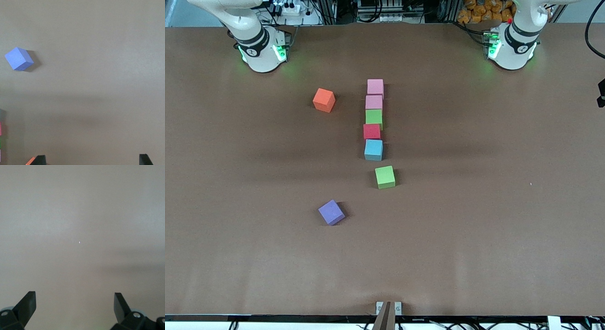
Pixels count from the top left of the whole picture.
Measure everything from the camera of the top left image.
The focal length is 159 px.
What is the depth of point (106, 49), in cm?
60.2
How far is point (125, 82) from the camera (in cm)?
61.3
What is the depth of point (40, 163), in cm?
13.5
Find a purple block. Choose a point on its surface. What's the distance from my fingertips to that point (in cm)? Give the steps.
Where the fingertips would meet: at (93, 156), depth: about 16.4 cm
Purple block: at (19, 58), depth: about 57.0 cm
Ahead = object depth - fingertip depth = 57.0 - 16.4 = 40.6 cm
Right of the fingertips: about -29.5 cm
Down from the fingertips: about -20.7 cm
Distance = sqrt(ahead^2 + right^2 + down^2) = sqrt(40.6^2 + (-29.5)^2 + (-20.7)^2) = 54.3 cm
